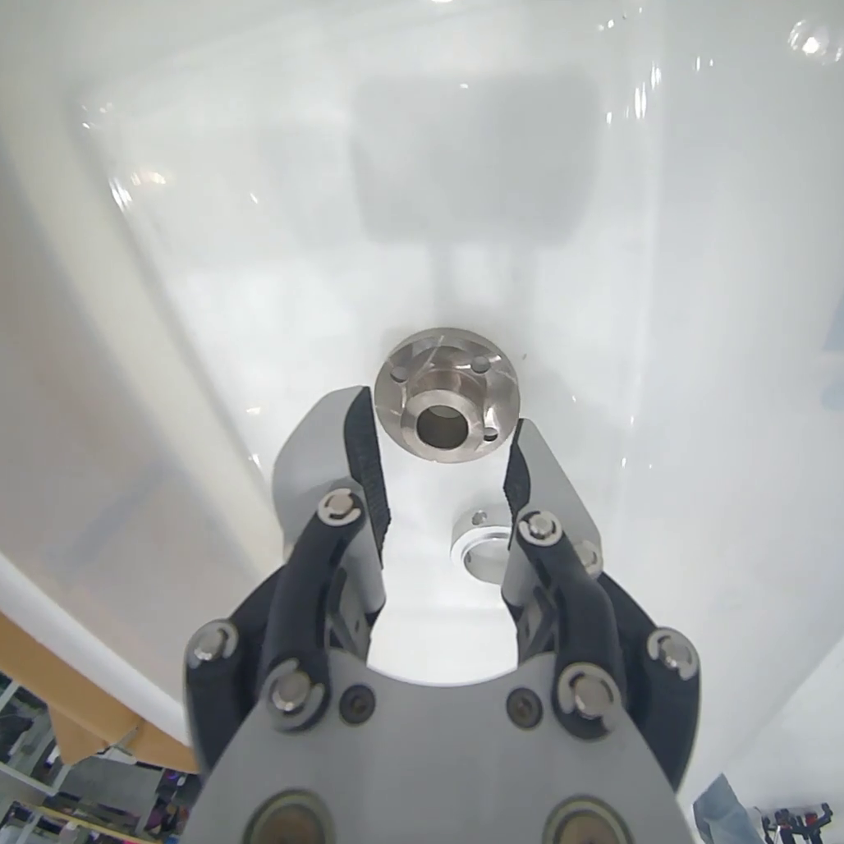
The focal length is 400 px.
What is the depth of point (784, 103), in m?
0.094
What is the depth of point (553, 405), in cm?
15.7
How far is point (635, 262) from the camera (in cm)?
12.3
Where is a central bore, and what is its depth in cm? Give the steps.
Location: (442, 428)
Edges: (416, 427), (468, 427)
Apparent size = 468 − 416 = 52 px
Real size ≈ 1.8 cm
Distance from the camera = focal length × real size / apparent size = 400 × 1.8 / 52 = 13.8 cm
